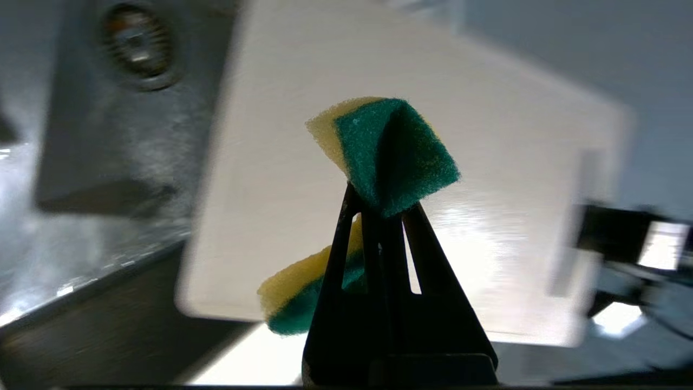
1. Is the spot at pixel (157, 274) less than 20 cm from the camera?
No
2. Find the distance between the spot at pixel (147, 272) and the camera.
43 cm
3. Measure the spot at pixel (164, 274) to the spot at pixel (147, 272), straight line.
2 cm
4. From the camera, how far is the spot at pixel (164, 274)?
43 cm
